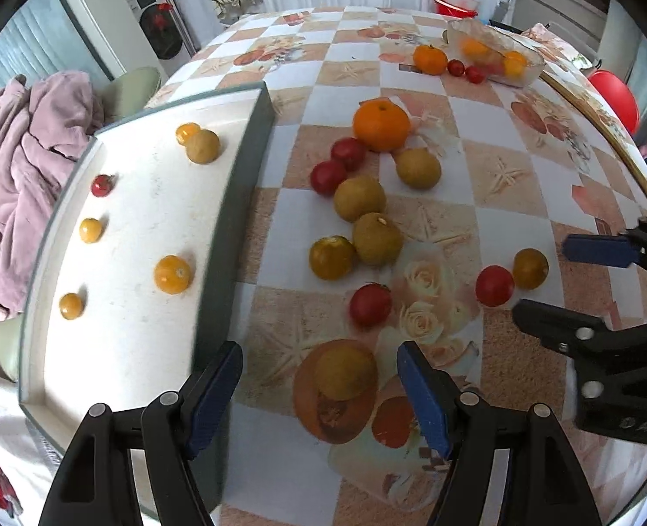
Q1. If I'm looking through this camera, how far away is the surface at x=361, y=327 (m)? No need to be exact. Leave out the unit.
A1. 0.13

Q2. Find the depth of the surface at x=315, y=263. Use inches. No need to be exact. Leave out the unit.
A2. 5

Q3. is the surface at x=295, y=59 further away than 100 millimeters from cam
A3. yep

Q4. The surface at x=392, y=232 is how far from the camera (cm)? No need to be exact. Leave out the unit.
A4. 13

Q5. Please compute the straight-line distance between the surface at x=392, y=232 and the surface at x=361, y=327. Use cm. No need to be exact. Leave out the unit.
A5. 5

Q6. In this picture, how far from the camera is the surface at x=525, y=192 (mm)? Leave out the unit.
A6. 149

